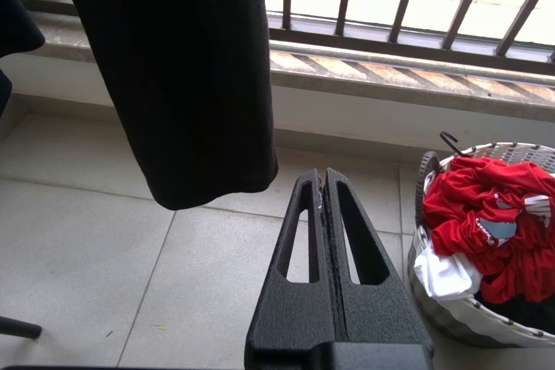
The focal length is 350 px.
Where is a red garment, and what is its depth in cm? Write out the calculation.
Location: (505, 215)
Opposite edges: (489, 158), (539, 301)
Size in the image = sqrt((539 - 489)^2 + (301 - 158)^2) = 151 px
Physical size: about 20.9 cm
Depth = focal length * physical size / size in the image = 350 * 20.9 / 151 = 48.4 cm
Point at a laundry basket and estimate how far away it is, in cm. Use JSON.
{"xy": [463, 318], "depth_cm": 54.5}
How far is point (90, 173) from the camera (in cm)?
96.8
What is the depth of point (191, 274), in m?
0.825
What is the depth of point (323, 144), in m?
1.015
